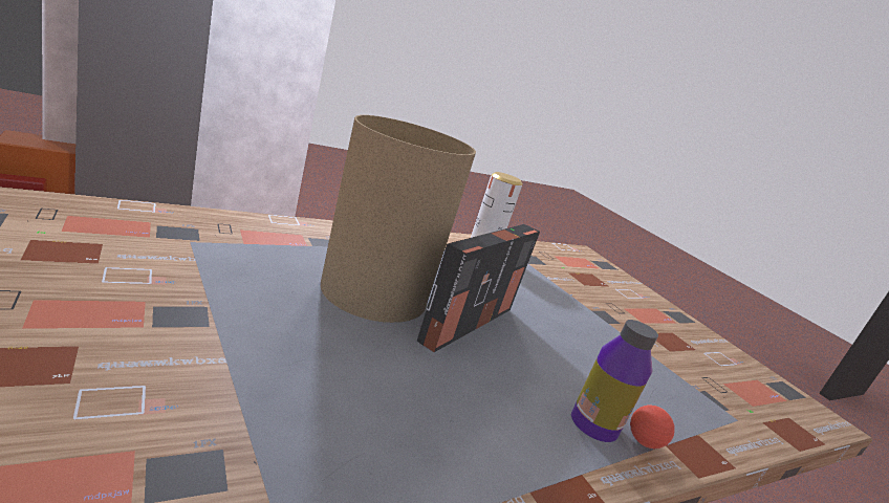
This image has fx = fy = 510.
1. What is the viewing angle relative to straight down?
69 degrees
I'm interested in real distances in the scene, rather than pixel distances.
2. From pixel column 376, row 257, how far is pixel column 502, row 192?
33 centimetres
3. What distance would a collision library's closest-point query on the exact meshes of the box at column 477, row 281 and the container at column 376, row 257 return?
3 centimetres
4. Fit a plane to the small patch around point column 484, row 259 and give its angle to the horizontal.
90 degrees
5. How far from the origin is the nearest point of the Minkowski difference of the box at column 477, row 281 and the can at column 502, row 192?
16 centimetres
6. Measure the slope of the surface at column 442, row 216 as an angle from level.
89 degrees
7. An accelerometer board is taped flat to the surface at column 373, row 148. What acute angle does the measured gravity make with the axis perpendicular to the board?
90 degrees
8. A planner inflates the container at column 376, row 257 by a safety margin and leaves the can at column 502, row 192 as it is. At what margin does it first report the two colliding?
20 centimetres
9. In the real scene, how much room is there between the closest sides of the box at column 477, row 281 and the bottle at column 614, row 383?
14 centimetres
